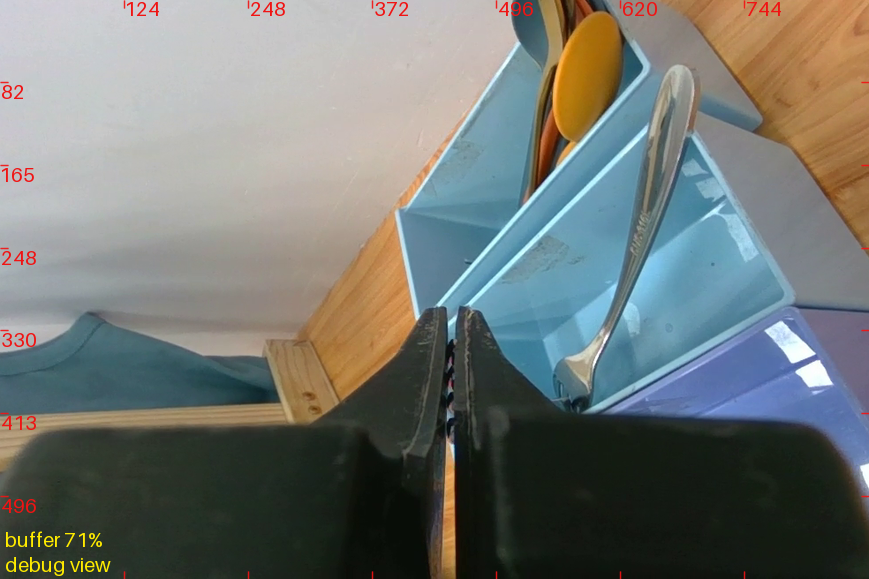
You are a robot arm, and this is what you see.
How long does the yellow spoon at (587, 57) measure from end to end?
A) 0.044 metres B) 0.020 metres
A
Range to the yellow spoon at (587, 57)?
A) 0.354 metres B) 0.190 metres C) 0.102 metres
B
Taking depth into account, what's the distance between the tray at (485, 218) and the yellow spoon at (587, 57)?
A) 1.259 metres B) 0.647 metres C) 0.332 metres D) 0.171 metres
D
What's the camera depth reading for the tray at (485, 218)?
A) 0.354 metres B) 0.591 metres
A
